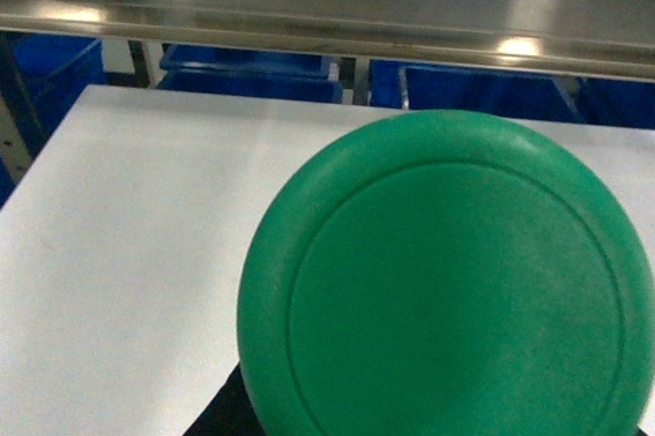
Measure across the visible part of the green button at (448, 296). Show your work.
Physical size ~ 4.8 cm
Edge pixels: (239, 296), (654, 296)
Size in pixels = 654 - 239 = 415 px
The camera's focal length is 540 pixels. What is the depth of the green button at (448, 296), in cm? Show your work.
Distance = focal length * physical size / size in pixels = 540 * 4.8 / 415 = 6.2 cm
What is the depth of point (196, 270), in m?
0.40
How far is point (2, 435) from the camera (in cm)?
31.1
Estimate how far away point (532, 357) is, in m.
0.06
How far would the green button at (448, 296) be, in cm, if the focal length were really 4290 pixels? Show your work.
Distance = focal length * physical size / size in pixels = 4290 * 4.8 / 415 = 49.6 cm
